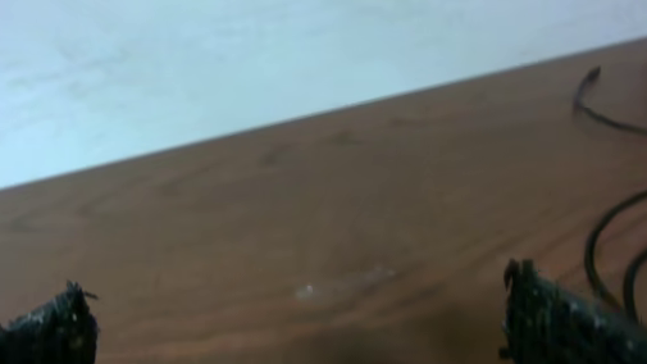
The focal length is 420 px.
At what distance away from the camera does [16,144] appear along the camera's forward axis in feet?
1.764

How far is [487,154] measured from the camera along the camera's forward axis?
45.7 centimetres

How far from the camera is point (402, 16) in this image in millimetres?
543

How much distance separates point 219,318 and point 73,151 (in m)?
0.387

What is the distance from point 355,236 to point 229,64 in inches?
11.62

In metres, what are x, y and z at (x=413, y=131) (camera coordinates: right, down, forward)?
(0.108, -0.062, 0.517)

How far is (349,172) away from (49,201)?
0.398 metres

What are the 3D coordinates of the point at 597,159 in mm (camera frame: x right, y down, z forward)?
(263, -22, 420)

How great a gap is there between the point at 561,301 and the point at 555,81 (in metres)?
0.567

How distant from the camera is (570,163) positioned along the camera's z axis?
0.423 m

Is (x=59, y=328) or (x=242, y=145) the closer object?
(x=59, y=328)

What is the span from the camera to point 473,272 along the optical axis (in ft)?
1.094

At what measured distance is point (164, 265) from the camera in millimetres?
391

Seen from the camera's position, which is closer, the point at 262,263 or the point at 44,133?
the point at 262,263

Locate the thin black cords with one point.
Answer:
(591,241)

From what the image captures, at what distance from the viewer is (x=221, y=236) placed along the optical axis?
0.414 meters

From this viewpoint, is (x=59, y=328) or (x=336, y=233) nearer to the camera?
(x=59, y=328)

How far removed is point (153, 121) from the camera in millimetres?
558
